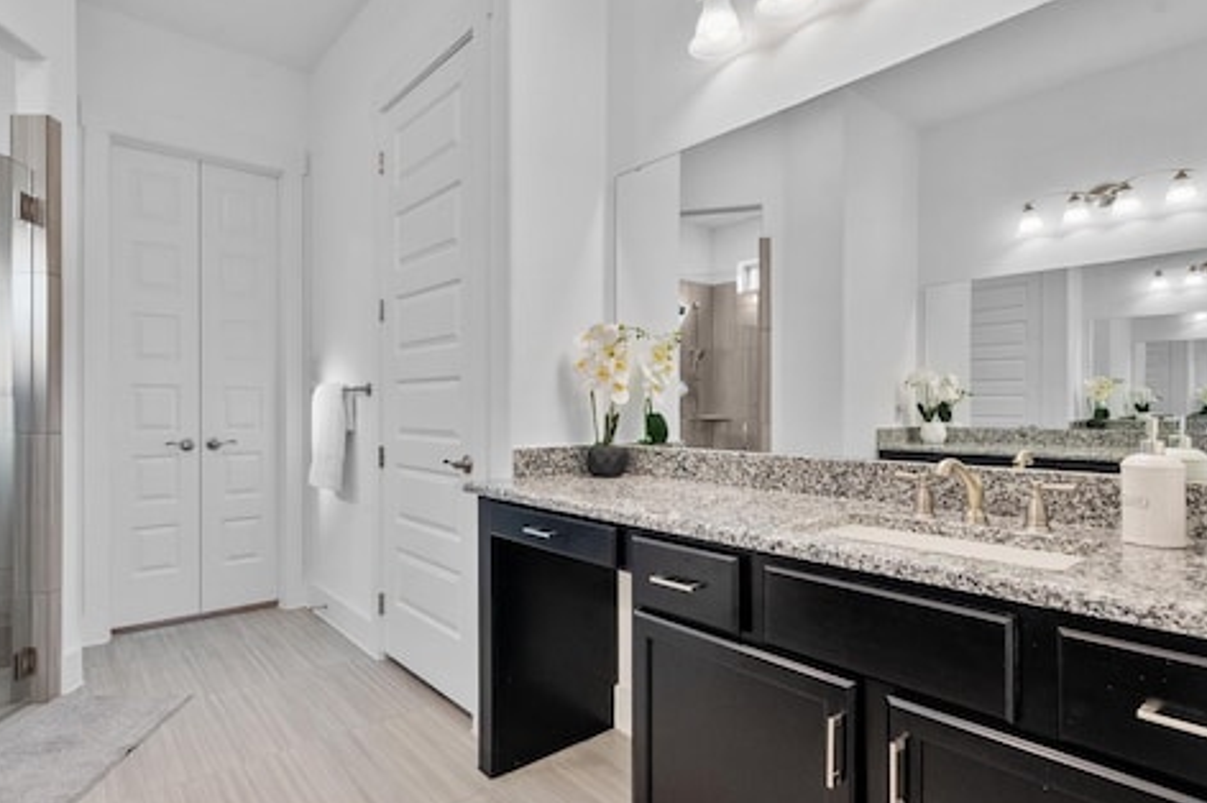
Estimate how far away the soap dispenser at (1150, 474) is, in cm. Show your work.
Opposite edges: (1152, 415), (1155, 548)
Actual size ~ 22.1 cm
Size in pixels = sqrt((1155 - 1152)**2 + (548 - 415)**2) = 133 px
Focal length ~ 720 px
Distance = focal length * actual size / size in pixels = 720 * 22.1 / 133 = 119.6 cm
